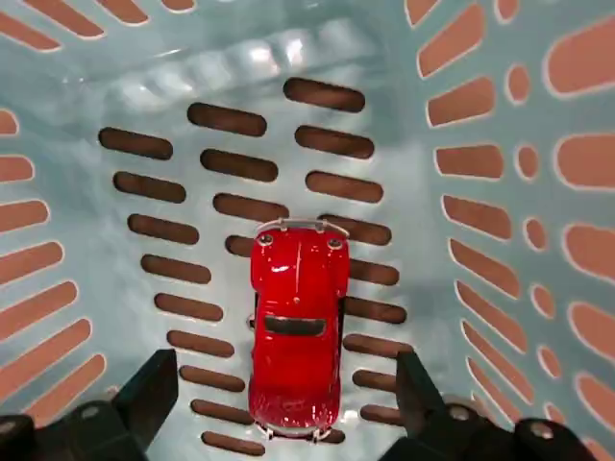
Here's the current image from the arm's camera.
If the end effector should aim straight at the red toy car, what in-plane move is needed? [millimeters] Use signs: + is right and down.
(4, -13)
